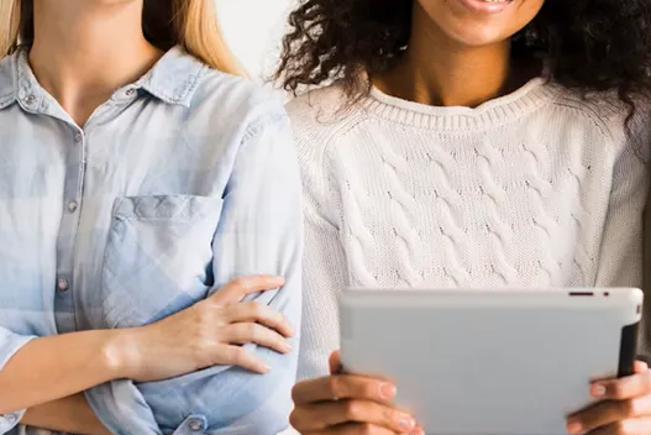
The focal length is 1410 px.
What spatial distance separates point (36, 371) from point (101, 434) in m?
0.11

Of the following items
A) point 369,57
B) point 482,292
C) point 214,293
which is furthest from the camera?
point 369,57

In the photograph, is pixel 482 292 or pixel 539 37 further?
pixel 539 37

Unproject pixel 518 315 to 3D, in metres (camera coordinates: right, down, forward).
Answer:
(0.19, 0.10, 1.36)

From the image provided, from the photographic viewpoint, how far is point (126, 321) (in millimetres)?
1600

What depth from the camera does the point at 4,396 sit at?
1.55 meters

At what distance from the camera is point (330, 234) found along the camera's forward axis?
1.82 meters

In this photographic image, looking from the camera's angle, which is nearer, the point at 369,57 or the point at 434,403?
the point at 434,403

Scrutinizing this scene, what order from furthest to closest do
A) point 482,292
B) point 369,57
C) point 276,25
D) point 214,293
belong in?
point 276,25 > point 369,57 > point 214,293 > point 482,292

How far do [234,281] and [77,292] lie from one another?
19 centimetres

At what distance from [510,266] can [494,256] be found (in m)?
0.02

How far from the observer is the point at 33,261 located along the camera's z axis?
1.63 metres

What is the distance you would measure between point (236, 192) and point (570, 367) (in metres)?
0.45

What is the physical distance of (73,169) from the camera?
5.47 feet

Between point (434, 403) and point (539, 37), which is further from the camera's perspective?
point (539, 37)

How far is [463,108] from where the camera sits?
71.9 inches

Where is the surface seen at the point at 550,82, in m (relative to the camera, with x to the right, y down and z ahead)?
(0.30, -0.18, 1.88)

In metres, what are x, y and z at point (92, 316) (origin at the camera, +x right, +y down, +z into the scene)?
(-0.27, 0.11, 1.64)

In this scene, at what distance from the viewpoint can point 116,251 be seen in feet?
5.26

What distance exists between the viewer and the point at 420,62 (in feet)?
6.24

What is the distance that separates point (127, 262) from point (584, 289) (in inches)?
21.2

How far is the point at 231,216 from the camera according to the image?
5.36 feet

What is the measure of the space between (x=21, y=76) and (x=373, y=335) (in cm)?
60
